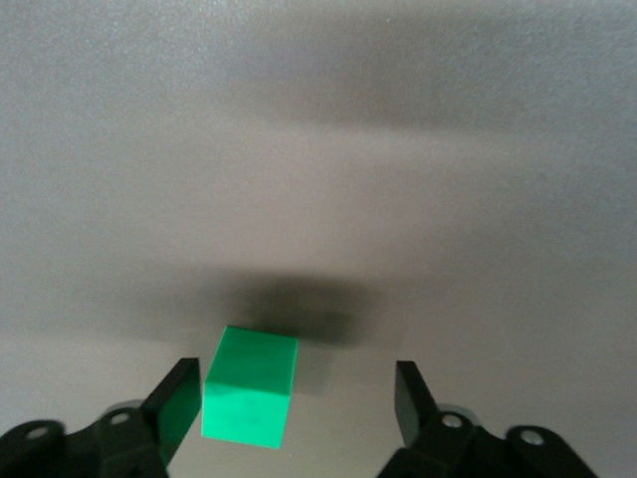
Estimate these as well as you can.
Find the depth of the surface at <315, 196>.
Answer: The surface at <315, 196> sits about 15cm away.
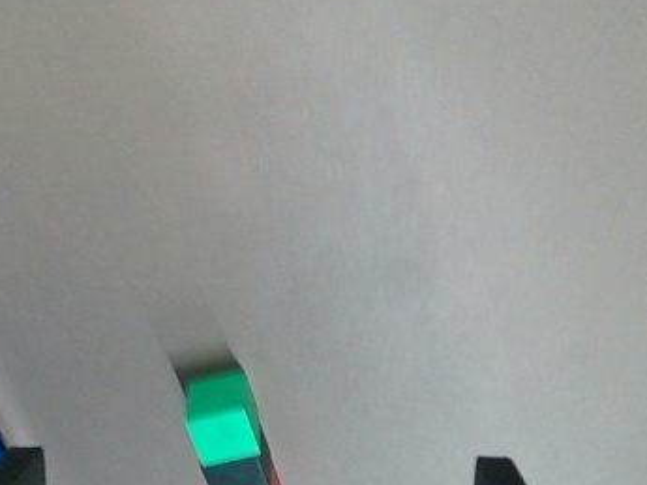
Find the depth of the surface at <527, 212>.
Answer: The surface at <527, 212> sits about 35cm away.
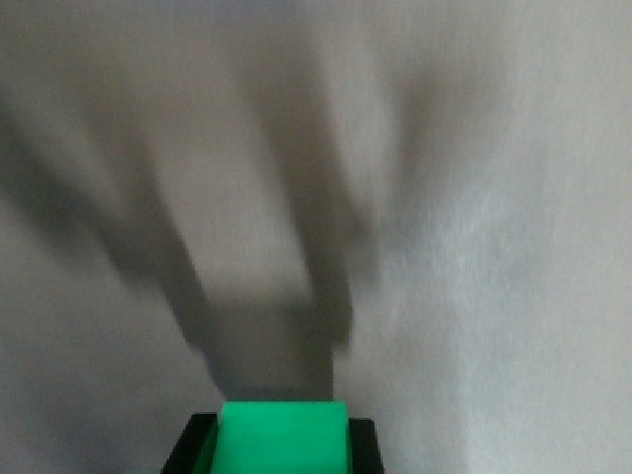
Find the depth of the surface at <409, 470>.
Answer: The surface at <409, 470> sits about 21cm away.
